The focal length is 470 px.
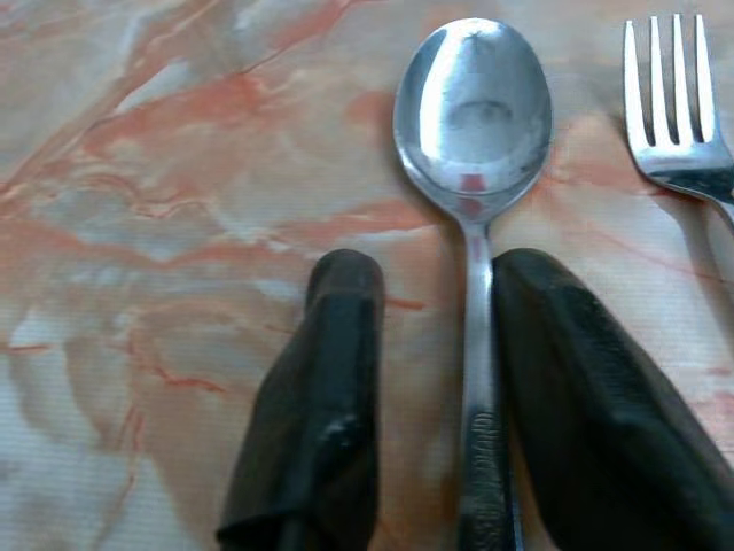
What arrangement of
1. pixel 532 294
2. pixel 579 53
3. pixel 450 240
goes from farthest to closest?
pixel 579 53
pixel 450 240
pixel 532 294

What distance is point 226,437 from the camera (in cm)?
9.6

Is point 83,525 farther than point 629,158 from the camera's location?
No

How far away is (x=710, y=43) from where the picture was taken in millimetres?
141

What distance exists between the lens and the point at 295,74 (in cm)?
15.3

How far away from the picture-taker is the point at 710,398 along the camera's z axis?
9.0 cm

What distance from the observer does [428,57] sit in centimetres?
13.7

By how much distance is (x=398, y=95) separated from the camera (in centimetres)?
13.7

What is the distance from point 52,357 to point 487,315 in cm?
10.4

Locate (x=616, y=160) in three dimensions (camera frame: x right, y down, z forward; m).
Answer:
(0.069, -0.031, 0.122)

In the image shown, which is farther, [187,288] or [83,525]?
[187,288]

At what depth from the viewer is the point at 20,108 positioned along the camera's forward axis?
0.157 meters

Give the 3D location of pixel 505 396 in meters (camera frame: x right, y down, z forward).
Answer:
(0.029, 0.025, 0.093)

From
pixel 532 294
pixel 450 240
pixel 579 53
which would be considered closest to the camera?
pixel 532 294

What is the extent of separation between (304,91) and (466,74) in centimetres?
5.2

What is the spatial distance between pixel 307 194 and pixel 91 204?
0.212ft

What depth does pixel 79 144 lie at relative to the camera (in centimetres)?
14.6

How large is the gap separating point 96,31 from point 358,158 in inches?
5.11

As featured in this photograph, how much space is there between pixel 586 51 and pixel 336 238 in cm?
10.3

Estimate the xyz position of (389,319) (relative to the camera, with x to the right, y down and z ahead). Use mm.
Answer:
(6, 11, 105)

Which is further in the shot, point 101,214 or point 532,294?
point 101,214

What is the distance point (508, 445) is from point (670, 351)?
0.041 meters

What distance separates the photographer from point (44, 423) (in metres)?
0.101
